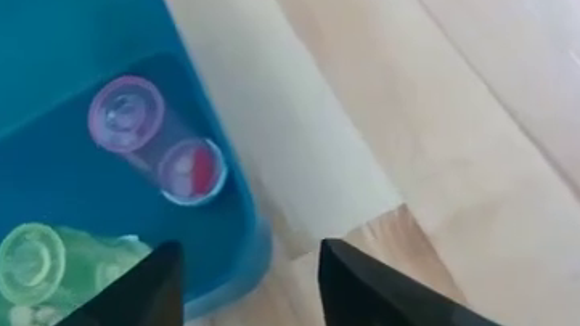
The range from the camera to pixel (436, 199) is 17.6 cm.
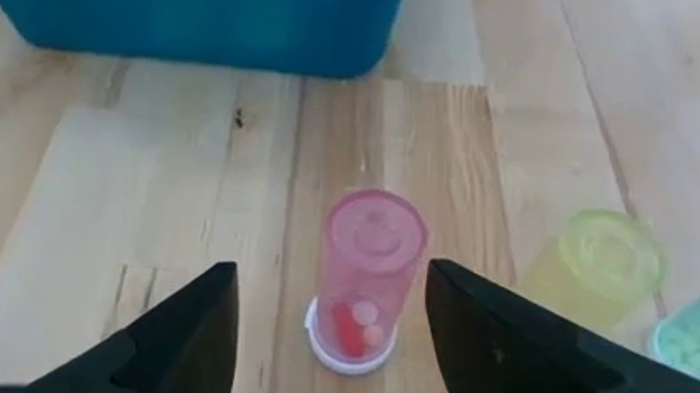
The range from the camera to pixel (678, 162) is 22.7 cm.
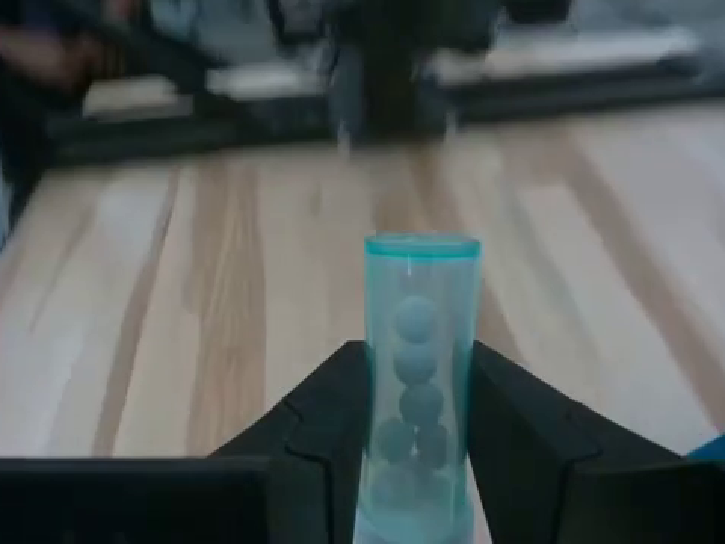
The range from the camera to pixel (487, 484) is 8.5 cm.
